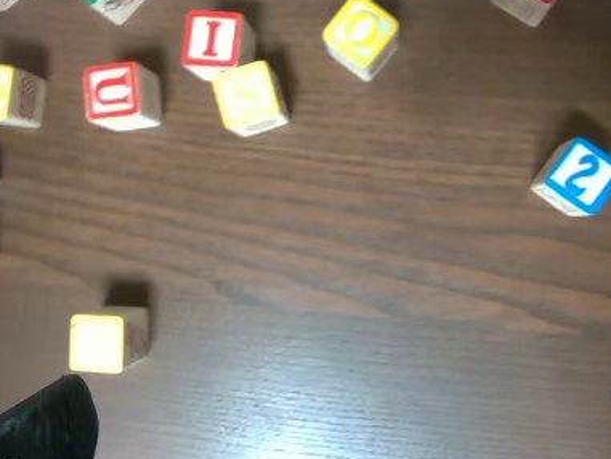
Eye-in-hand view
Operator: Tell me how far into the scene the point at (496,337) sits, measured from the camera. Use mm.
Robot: 284
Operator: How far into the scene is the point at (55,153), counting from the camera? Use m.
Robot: 0.327
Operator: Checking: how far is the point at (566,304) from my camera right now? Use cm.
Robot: 27.7
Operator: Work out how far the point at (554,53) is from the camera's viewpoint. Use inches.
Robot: 10.9
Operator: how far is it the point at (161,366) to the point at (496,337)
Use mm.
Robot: 195
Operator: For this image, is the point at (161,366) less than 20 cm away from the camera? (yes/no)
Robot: no
